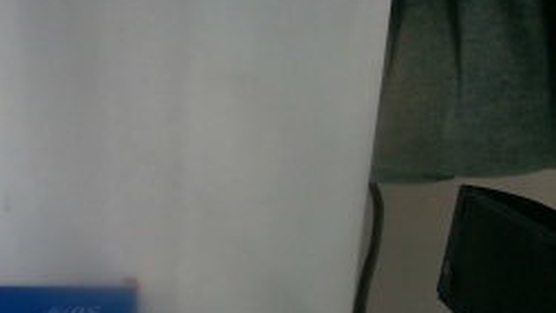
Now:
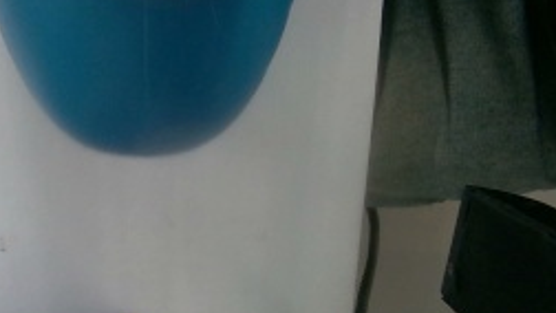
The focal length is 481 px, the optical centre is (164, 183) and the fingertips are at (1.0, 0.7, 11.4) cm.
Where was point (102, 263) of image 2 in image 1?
[106, 224]
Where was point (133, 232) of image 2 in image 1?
[137, 194]
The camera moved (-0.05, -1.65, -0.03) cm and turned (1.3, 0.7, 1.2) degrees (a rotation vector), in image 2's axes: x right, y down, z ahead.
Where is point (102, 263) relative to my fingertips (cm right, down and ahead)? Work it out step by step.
In image 1: (106, 224)
Lens distortion: small
Without the rotation = (106, 224) rotated by (-1.3, -0.7, -1.2) degrees = (101, 236)
Disparity in y = 236 - 263 = -27 px
Pixels from centre = 236 - 183 = 53 px
Depth = (focal length × move down - pixels from centre × move ahead) / disparity = (481 × (-1.65) - 53 × (-0.03)) / (-27) = (-793.65 - (-1.59)) / (-27) = -792.06 / (-27) = 29.3 cm
Right of the camera = (x - centre x) × depth / focal length = (102 - 164) × 29.3 / 481 = -3.8 cm
Down from the camera = (y - centre y) × depth / focal length = (263 - 183) × 29.3 / 481 = 4.9 cm
From the fingertips = (right, down, depth) - fingertips = (-3.8, 4.9, 29.3) - (1.0, 0.7, 11.4) = (-4.8, 4.2, 17.9) cm
If I closed now, would that point be between the fingertips? no
